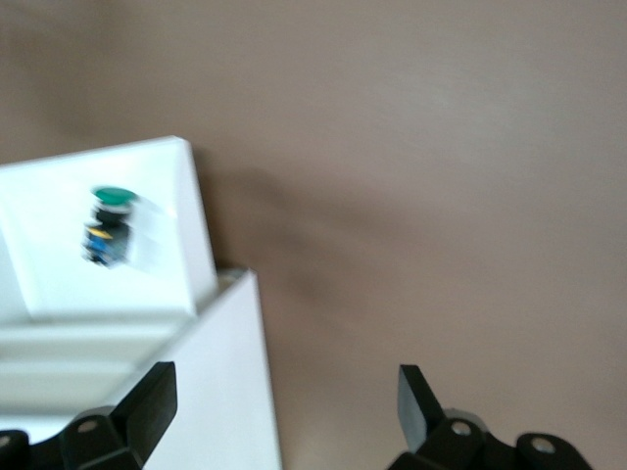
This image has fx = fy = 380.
(1) How far does the arm still need to advance before the fingertips are even with the round green-capped push button at pixel x=112, y=196?
Solution: About 0.245 metres, forward only.
(2) Is the round green-capped push button at pixel x=112, y=196 positioned to the left or right of the gripper in this frame?
Solution: Left, I think.
